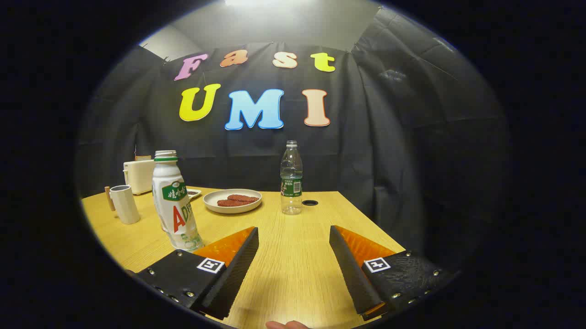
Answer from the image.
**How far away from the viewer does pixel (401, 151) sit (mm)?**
Depth: 655 mm.

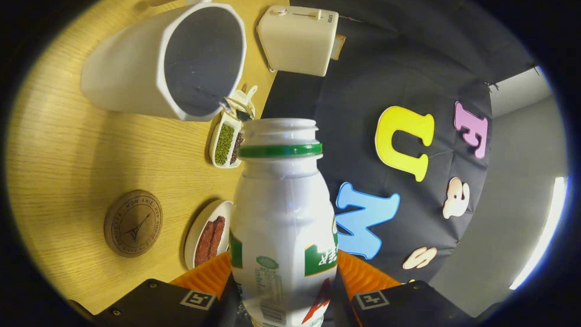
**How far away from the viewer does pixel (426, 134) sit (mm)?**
Depth: 742 mm.

